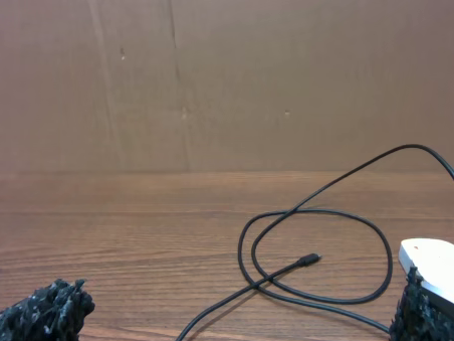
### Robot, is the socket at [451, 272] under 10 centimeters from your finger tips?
Nope

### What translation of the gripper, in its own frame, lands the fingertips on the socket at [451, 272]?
Right by 18.4 centimeters, down by 12.2 centimeters, forward by 15.6 centimeters

